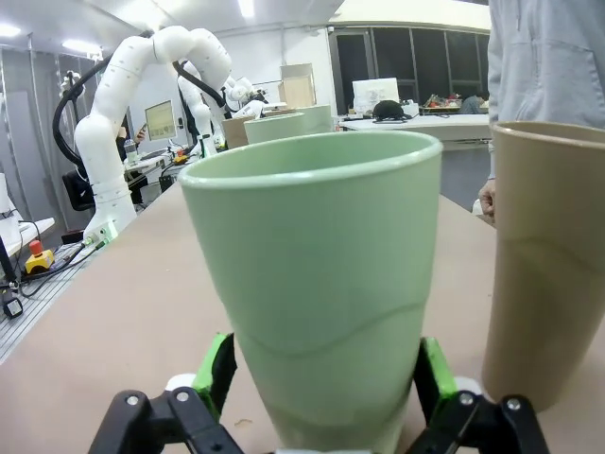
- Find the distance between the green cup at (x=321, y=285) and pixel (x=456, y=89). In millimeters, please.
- 7487 millimeters
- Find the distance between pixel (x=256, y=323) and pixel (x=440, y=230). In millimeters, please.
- 394 millimeters
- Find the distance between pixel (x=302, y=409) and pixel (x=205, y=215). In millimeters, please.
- 67 millimeters
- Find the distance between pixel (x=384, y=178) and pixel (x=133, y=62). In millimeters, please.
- 967 millimeters
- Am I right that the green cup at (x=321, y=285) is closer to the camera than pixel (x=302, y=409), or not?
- yes
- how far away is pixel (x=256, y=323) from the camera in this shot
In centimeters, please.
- 8.7 centimeters
